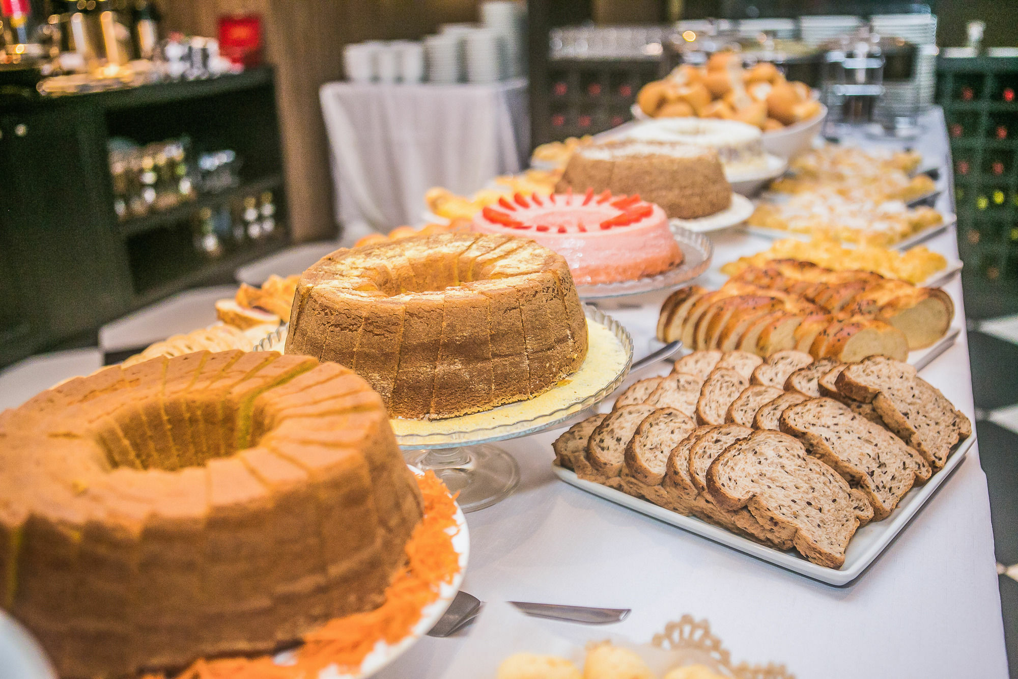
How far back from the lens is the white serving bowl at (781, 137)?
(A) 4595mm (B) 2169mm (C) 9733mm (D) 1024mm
B
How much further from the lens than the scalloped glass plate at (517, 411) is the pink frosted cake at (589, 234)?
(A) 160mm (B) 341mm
B
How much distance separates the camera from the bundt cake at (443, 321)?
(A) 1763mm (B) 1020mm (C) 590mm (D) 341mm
B
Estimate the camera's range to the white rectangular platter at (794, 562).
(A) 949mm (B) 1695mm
A
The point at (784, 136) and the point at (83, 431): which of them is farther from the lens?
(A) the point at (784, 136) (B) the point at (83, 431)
A
